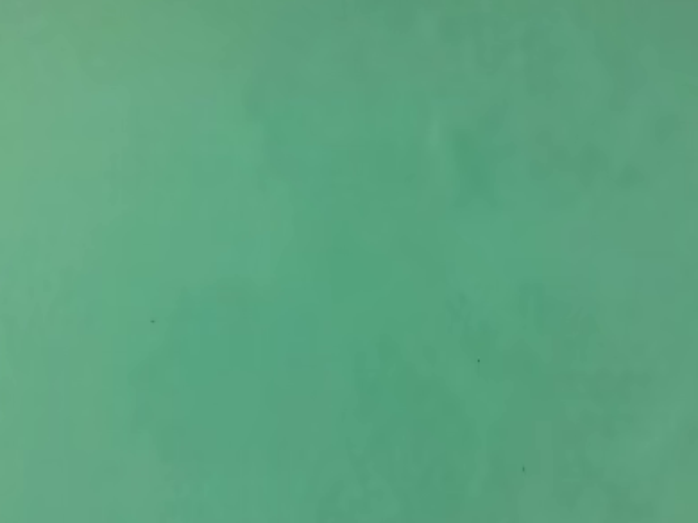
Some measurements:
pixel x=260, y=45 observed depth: 442 mm
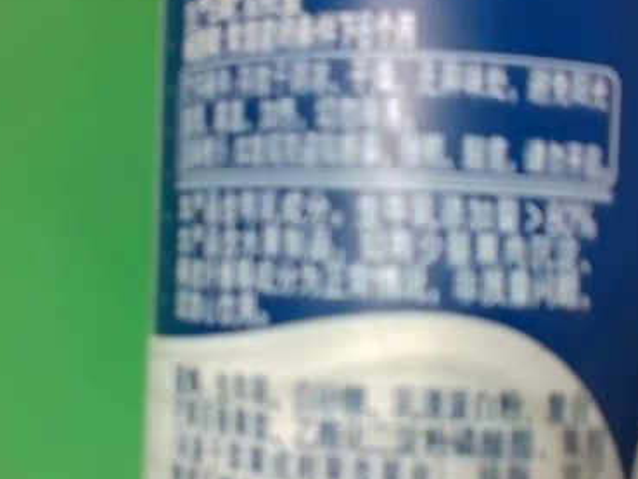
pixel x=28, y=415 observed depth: 210 mm
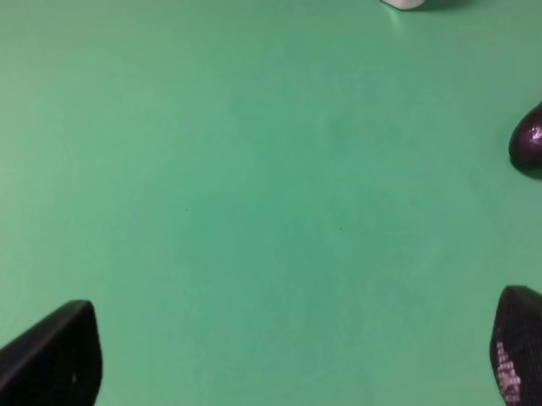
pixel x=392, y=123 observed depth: 423 mm
